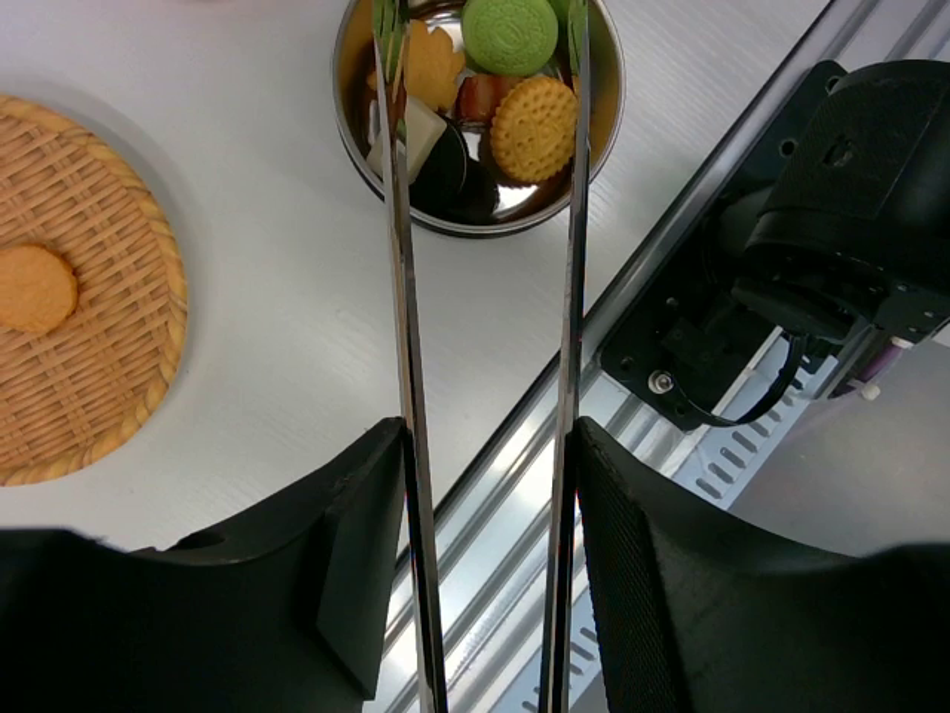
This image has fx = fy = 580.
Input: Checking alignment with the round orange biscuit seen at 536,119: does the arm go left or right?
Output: Right
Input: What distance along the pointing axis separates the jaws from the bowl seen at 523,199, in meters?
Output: 0.164 meters
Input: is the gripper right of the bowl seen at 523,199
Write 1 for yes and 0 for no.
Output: 0
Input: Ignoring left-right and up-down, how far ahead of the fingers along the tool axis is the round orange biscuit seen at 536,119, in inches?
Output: 6.7 inches
